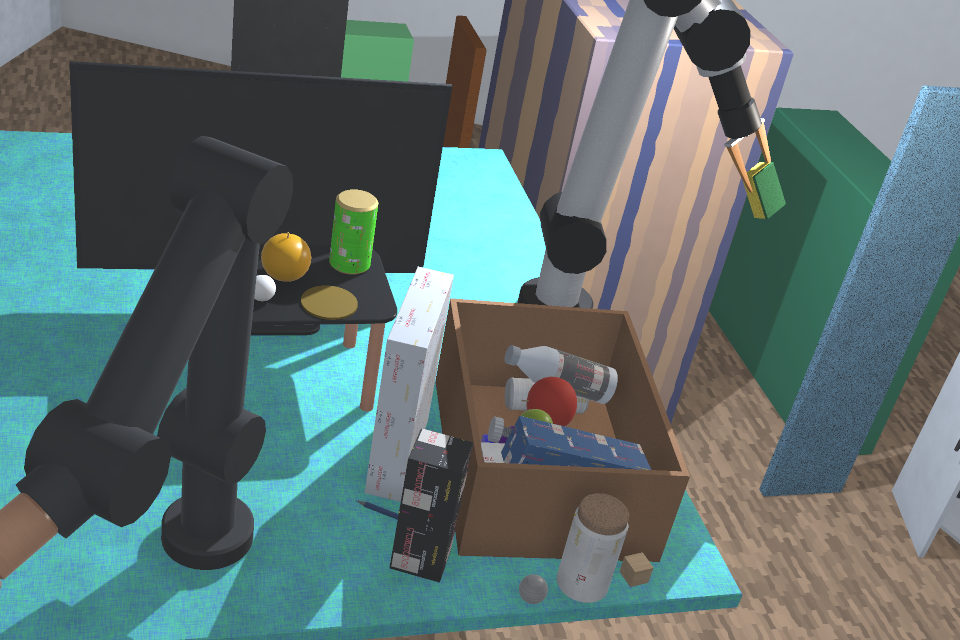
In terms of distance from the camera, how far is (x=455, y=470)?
1.49 m

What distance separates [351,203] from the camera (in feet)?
5.89

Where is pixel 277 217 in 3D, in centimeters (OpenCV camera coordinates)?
(-23.1, -11.7, 132.9)

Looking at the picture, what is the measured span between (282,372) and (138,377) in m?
0.77

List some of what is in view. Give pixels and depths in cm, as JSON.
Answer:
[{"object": "monitor", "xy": [263, 120], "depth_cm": 185.5}, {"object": "box", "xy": [407, 380], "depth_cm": 159.8}]

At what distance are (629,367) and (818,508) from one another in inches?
65.75

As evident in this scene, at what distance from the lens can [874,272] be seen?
2.90 m

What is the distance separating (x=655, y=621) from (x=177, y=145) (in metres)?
1.70

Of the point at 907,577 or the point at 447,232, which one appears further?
the point at 907,577

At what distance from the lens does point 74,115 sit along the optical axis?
1.78m

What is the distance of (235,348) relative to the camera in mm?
1394

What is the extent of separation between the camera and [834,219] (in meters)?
3.35

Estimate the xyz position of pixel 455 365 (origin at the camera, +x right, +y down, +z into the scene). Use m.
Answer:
(-0.038, 0.070, 1.787)

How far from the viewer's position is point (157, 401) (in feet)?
3.84

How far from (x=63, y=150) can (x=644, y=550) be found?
58.34 inches

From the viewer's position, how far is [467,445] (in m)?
1.54

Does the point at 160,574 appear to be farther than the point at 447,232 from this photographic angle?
No

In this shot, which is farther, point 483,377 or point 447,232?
point 447,232
